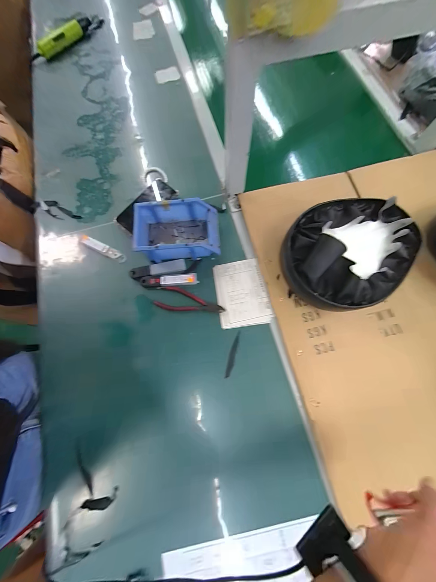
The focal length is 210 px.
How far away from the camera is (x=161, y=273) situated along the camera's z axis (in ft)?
1.613

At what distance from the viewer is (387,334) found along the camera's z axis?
1.465 feet

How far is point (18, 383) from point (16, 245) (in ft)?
1.274

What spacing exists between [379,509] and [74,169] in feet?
3.103

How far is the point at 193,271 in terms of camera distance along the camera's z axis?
494 mm

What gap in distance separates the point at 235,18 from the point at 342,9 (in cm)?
13.0

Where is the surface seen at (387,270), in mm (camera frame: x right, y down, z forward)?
(319, -39, 399)

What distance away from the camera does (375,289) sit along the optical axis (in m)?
0.400

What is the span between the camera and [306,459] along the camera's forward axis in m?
0.472

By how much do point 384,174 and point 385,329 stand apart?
386 mm

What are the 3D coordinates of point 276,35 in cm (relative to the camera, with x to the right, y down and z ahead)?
(7.4, -32.1, 26.7)

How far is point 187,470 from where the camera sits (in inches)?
19.55

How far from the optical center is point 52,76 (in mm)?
755

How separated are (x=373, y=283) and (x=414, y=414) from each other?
0.303 m

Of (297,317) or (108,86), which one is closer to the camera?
(297,317)

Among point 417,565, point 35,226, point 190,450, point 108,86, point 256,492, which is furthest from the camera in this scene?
point 108,86

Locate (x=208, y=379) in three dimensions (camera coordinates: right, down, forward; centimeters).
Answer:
(-2.9, 25.9, 62.4)

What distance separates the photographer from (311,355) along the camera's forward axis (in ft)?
1.418

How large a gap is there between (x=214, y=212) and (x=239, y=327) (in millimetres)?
280

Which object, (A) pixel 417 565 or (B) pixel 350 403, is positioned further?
(B) pixel 350 403

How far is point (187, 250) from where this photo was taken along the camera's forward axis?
46.0cm

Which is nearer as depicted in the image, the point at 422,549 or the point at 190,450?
the point at 422,549

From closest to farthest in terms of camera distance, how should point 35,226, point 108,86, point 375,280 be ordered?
point 375,280 → point 35,226 → point 108,86
